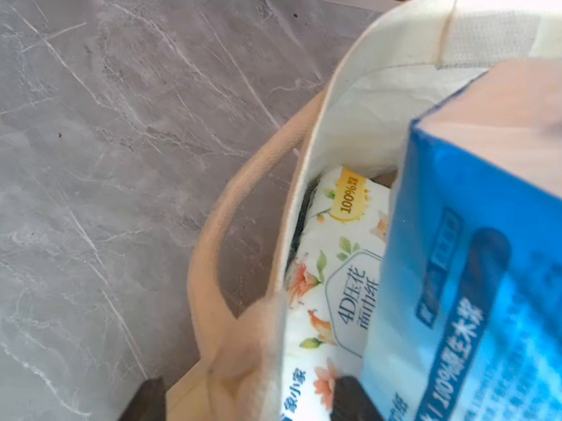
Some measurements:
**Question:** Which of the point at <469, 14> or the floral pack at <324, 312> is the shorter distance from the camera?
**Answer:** the point at <469, 14>

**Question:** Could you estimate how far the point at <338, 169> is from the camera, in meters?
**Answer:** 0.226 m

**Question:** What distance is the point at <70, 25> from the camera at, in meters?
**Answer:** 0.395 m

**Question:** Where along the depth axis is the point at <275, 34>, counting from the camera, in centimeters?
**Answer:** 44.3 cm

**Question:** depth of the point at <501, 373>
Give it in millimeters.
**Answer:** 118 mm

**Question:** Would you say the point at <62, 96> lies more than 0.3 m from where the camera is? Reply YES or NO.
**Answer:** YES

